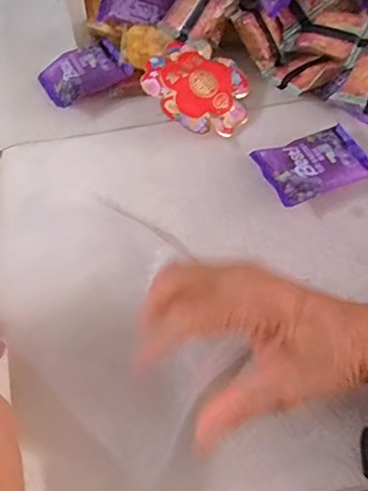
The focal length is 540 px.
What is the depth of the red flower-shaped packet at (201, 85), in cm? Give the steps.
Edges: (141, 86), (249, 86)
Actual span ≈ 9.5 cm
Span in the image = 249 − 141 = 108 px
Depth = focal length × actual span ÷ span in the image = 540 × 9.5 ÷ 108 = 47.5 cm
